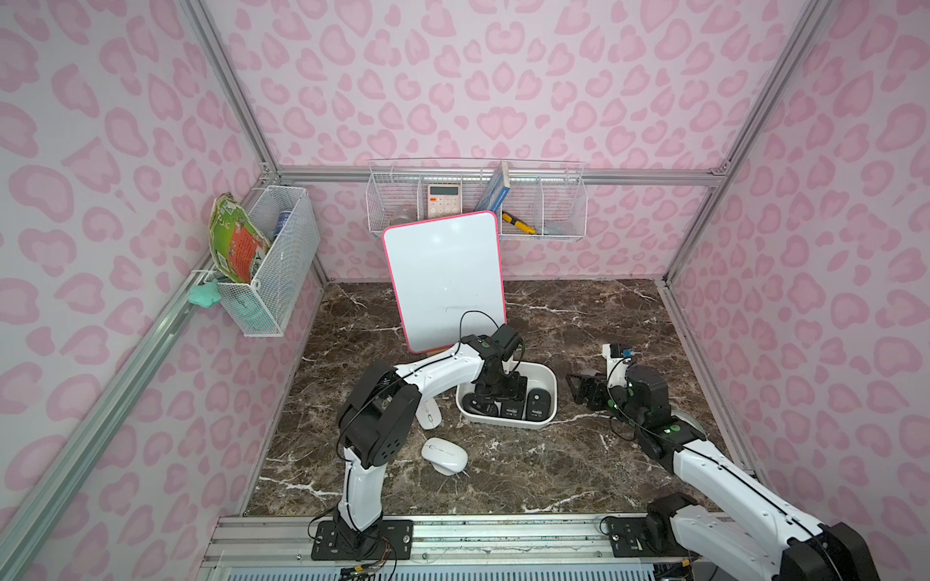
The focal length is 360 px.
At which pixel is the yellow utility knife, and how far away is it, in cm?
(520, 225), 100.1 cm
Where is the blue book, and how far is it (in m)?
(495, 192), 0.892 m
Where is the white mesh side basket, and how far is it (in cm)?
(265, 307), 74.7 cm
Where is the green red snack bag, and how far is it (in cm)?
(237, 244), 75.6 cm
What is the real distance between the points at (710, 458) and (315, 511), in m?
0.777
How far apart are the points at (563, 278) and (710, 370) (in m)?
0.521
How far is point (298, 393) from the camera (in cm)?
97.4
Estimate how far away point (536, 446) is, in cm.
87.6
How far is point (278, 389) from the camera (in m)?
1.012
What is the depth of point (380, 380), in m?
0.522
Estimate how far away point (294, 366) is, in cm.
107.7
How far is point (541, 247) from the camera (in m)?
1.188
